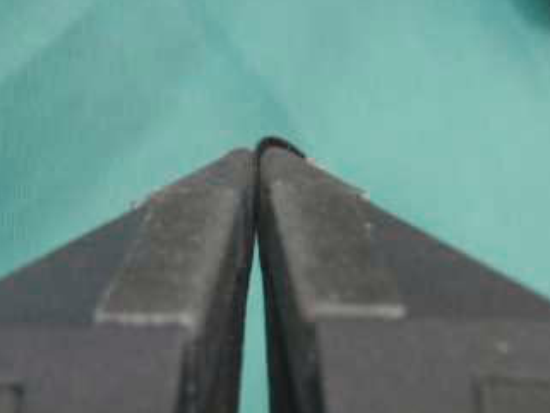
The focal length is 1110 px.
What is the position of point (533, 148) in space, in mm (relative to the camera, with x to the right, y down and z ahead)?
(113, -25, 487)

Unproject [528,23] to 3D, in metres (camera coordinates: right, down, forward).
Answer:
(0.118, -0.086, 0.518)

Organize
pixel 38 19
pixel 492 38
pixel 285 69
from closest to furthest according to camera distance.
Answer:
pixel 38 19
pixel 285 69
pixel 492 38

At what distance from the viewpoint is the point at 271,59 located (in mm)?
377

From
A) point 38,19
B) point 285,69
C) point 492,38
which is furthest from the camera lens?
point 492,38

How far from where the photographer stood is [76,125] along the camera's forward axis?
0.308 meters

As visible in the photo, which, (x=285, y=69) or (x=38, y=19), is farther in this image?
(x=285, y=69)

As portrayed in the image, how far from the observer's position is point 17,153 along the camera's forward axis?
29.2cm

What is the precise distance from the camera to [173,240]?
10.2 centimetres

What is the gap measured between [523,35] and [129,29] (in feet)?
0.784

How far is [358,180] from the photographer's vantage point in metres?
0.392

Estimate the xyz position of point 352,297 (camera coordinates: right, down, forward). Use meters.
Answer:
(0.006, 0.007, 0.087)

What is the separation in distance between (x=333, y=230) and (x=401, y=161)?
0.313 m

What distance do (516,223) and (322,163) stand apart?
0.116 meters

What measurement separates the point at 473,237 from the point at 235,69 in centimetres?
12.7

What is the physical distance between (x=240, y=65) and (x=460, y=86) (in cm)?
12.8

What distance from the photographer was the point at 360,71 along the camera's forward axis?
1.353 ft

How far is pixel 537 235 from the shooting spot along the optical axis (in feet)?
1.531

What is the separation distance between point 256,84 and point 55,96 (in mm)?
83

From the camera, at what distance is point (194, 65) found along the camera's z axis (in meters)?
0.349

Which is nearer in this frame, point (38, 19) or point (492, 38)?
point (38, 19)

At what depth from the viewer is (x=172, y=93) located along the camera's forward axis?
1.112 ft
